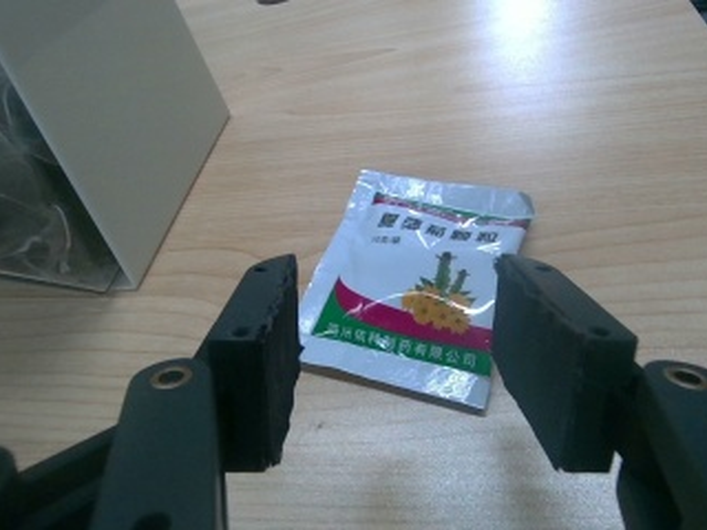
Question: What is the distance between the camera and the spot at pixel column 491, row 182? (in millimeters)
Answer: 193

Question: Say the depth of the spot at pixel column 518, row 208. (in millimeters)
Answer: 169

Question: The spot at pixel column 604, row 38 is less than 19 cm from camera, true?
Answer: no

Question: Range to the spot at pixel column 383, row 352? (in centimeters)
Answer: 15.3

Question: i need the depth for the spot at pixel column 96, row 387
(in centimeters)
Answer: 17.8

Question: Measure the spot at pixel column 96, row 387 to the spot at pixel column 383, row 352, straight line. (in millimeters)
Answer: 110

